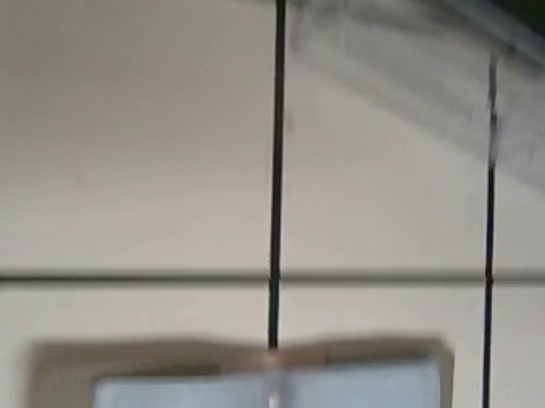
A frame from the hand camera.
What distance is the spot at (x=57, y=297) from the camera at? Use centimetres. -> It's roughly 18.8 cm from the lens.
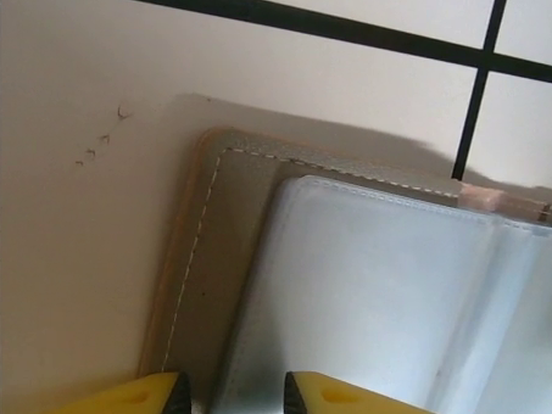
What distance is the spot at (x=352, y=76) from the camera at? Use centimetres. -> It's roughly 9.4 cm from the lens.
